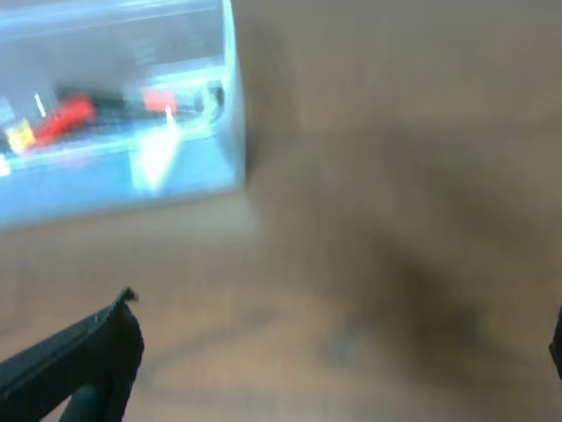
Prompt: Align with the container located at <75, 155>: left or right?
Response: left

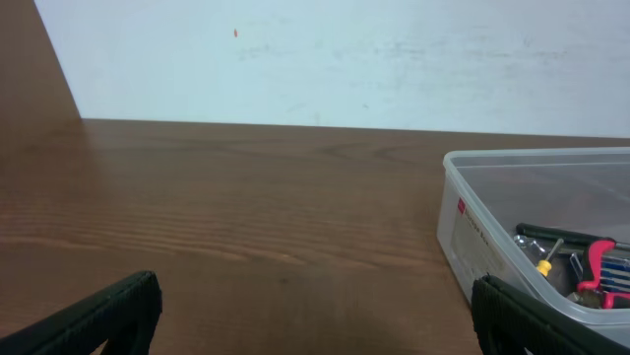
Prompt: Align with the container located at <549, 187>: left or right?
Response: right

